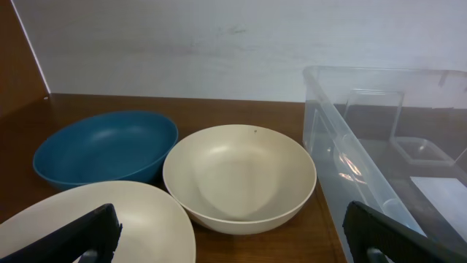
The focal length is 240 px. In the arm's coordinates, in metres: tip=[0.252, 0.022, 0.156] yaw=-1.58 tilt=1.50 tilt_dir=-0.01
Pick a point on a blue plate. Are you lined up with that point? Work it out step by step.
Blue plate: pixel (112, 147)
Where the gripper would land if lowered straight down: below the image
Offset right in the image ≈ -0.218 m
Offset up in the image ≈ 0.288 m
Image right, in the arm's axes = (cos(yaw), sin(yaw)) = (cos(-1.58), sin(-1.58)) = (-0.009, -1.000)
Image up, in the arm's axes = (-sin(yaw), cos(yaw)) = (1.000, -0.009)
Move = offset right * image right + offset up * image up = -0.218 * (-0.009, -1.000) + 0.288 * (1.000, -0.009) = (0.290, 0.215) m
Target = tip + move = (0.252, 0.022) + (0.290, 0.215) = (0.542, 0.237) m
Distance to move = sqrt(0.290^2 + 0.215^2) = 0.361 m
Lined up (within 0.02 m)? 0.361 >= 0.02, so no
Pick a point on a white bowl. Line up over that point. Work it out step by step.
White bowl: pixel (241, 171)
Where the gripper would land if lowered straight down: below the image
Offset right in the image ≈ 0.014 m
Offset up in the image ≈ 0.226 m
Image right, in the arm's axes = (cos(yaw), sin(yaw)) = (cos(-1.58), sin(-1.58)) = (-0.009, -1.000)
Image up, in the arm's axes = (-sin(yaw), cos(yaw)) = (1.000, -0.009)
Move = offset right * image right + offset up * image up = 0.014 * (-0.009, -1.000) + 0.226 * (1.000, -0.009) = (0.226, -0.016) m
Target = tip + move = (0.252, 0.022) + (0.226, -0.016) = (0.478, 0.006) m
Distance to move = sqrt(0.226^2 + (-0.016)^2) = 0.227 m
Lined up before the move (within 0.02 m)? 0.227 >= 0.02, so no
